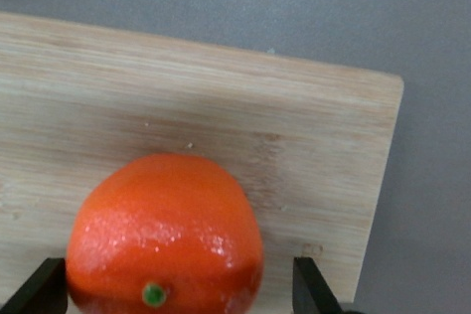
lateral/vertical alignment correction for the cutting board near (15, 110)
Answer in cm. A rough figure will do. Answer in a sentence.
Pointing the fingers straight at the cutting board near (15, 110) calls for a shift of 7 cm left and 7 cm up.
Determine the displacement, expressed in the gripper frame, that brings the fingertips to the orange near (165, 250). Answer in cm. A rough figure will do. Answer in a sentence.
Expressed in the hand's own frame, the displacement to the orange near (165, 250) is 0 cm left, 2 cm up and 4 cm back.
